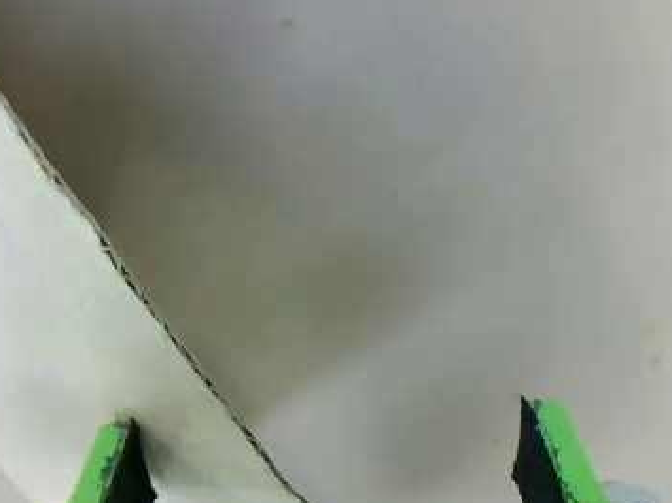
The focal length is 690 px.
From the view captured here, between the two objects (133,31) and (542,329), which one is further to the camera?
(542,329)

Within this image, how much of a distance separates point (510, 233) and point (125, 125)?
17.8 centimetres

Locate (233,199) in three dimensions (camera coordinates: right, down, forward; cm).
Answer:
(-4.4, -2.2, 29.2)

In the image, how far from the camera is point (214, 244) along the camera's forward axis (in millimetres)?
295

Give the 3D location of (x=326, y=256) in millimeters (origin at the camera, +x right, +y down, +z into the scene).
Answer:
(-4, 2, 302)

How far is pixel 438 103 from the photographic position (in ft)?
0.96

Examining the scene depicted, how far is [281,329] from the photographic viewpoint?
1.007 ft

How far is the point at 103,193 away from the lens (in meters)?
0.28

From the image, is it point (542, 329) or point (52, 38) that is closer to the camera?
point (52, 38)

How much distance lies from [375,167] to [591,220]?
0.358 feet

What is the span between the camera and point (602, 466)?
34.8cm

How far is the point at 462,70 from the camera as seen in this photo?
0.29 m

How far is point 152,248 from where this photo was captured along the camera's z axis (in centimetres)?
29.2

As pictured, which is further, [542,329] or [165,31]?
[542,329]

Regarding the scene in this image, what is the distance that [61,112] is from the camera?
10.79 inches

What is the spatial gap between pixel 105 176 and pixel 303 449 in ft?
0.52

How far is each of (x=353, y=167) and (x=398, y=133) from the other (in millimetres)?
25

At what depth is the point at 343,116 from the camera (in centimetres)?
29.0

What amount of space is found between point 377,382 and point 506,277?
0.08m

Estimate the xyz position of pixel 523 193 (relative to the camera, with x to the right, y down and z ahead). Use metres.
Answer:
(0.086, -0.027, 0.308)

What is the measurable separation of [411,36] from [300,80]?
52mm
